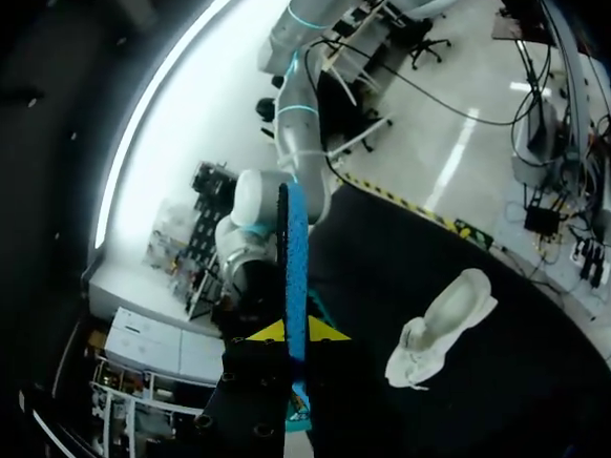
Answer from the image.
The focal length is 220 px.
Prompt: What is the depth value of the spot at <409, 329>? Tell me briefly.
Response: Looks like 1.0 ft.

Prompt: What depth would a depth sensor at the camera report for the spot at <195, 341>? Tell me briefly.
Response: It's 9.0 ft away.

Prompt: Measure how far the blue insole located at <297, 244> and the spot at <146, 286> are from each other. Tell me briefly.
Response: Somewhere around 12.9 ft.

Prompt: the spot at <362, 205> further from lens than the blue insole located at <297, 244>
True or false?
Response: True

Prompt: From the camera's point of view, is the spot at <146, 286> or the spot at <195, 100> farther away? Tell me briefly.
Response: The spot at <146, 286> is further.

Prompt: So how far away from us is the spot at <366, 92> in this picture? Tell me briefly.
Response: 8.8 ft, roughly.

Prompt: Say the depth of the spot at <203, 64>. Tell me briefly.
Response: Close to 6.9 ft.

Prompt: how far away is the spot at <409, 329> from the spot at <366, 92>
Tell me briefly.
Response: About 10.8 ft.

